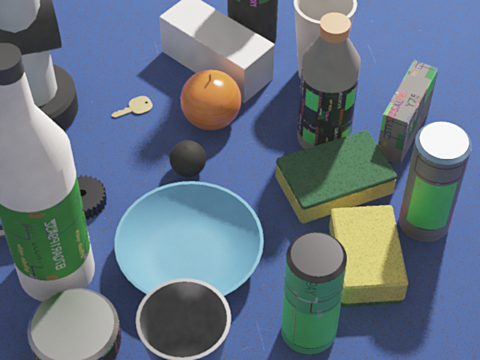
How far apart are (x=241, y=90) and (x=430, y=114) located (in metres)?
0.218

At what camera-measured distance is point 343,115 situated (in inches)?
41.43

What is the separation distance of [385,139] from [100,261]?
33.1 cm

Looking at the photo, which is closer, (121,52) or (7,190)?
(7,190)

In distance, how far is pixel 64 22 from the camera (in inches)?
48.54

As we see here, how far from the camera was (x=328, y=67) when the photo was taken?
1.000 meters

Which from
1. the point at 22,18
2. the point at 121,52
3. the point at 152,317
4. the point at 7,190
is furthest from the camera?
the point at 121,52

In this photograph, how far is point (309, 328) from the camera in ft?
2.962

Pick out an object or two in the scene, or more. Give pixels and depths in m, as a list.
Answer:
- key (136,107): 1.139 m
- can (434,181): 0.944 m

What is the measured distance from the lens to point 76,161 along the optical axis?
1093 millimetres

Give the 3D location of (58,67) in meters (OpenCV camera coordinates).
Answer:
(-0.208, -0.128, 1.134)

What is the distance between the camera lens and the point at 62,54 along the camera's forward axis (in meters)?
1.197

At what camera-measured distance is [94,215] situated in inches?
41.22

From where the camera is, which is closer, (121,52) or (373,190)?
(373,190)

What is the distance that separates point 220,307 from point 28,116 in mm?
240

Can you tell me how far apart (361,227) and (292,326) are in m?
0.139

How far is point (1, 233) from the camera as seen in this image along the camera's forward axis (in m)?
1.017

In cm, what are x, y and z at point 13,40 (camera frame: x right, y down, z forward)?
(-22.9, -14.2, 100.4)
